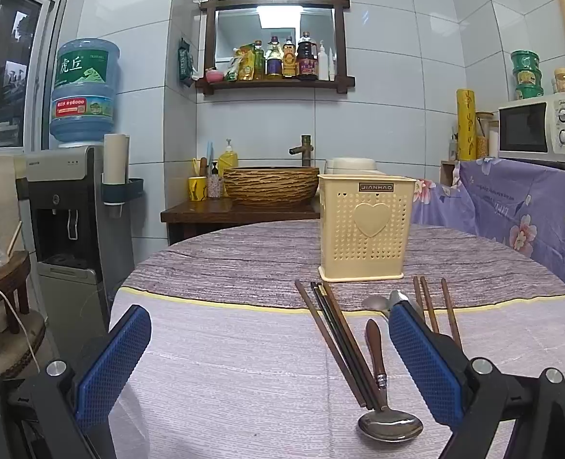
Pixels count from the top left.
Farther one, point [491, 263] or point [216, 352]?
Point [491, 263].
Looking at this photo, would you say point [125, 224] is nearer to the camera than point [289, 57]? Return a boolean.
True
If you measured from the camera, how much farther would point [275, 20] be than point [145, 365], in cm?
103.2 centimeters.
